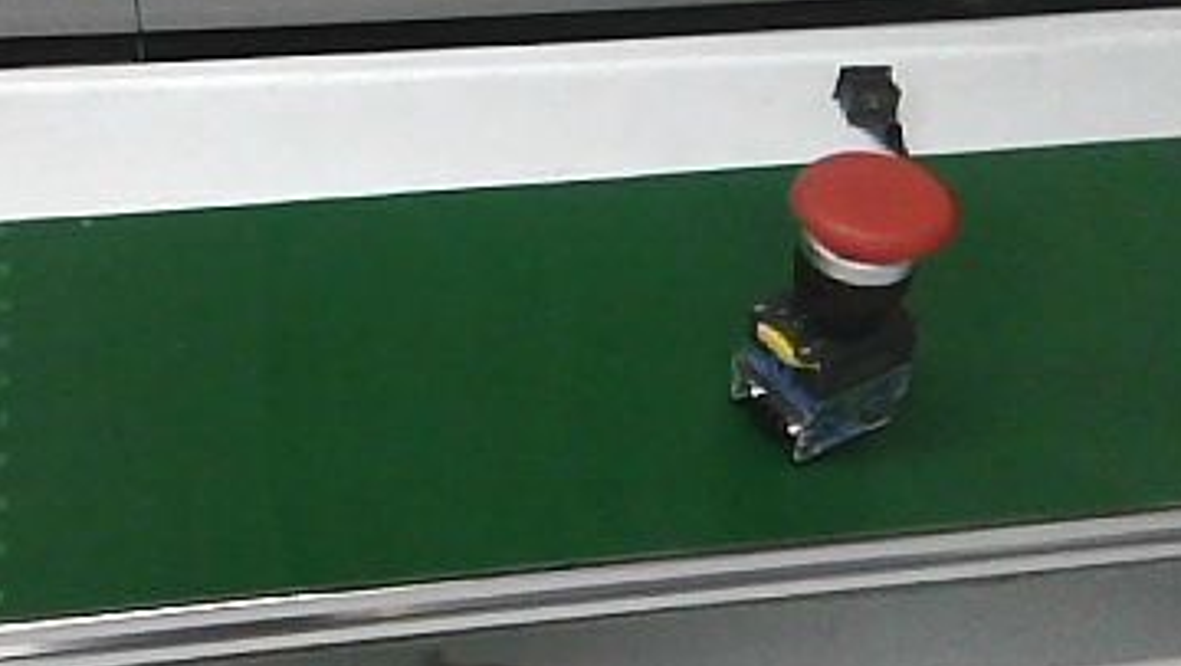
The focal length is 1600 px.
**I'd like to know the width of the red button near 877,208. [cm] Tell me briefly.**
My estimate is 3.8 cm.

